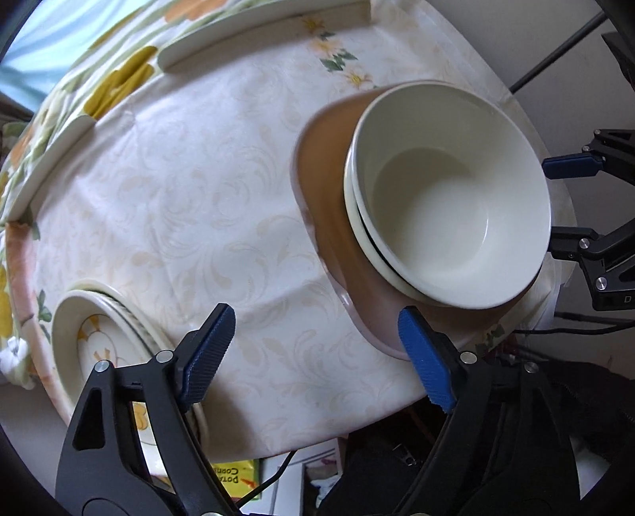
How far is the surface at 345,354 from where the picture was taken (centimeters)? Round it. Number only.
16
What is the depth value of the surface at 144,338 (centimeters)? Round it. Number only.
13
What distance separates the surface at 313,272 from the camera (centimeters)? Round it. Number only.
17
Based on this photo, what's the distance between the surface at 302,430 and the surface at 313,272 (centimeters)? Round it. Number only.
13
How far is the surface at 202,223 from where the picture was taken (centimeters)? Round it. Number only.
17
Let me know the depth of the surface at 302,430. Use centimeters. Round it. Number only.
15
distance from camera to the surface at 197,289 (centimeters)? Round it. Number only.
17
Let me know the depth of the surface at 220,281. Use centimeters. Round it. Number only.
17
